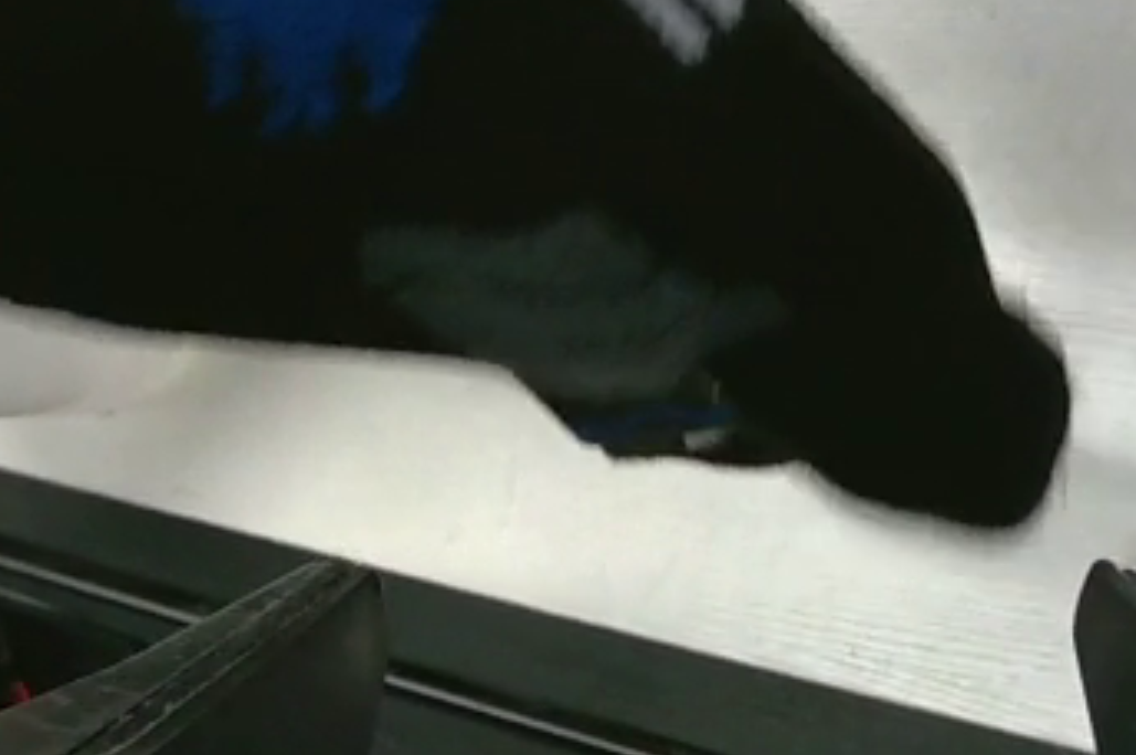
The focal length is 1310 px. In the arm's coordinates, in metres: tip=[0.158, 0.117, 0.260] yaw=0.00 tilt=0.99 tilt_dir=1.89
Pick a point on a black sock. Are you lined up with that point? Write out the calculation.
Black sock: at (336, 28)
Spot straight below the gripper: (1105, 519)
Gap right in the picture ≈ -0.006 m
Gap up in the picture ≈ 0.048 m
Picture right, in the arm's axes = (cos(yaw), sin(yaw)) = (cos(0.00), sin(0.00)) = (1.000, 0.000)
Picture up, in the arm's axes = (-sin(yaw), cos(yaw)) = (0.000, 1.000)
Move = gap right * picture right + gap up * picture up = -0.006 * (1.000, 0.000) + 0.048 * (0.000, 1.000) = (-0.006, 0.048) m
Goal = tip + move = (0.158, 0.117) + (-0.006, 0.048) = (0.152, 0.165) m
Length of the move = sqrt((-0.006)^2 + 0.048^2) = 0.048 m
Lined up (within 0.02 m)? 0.048 >= 0.02, so no
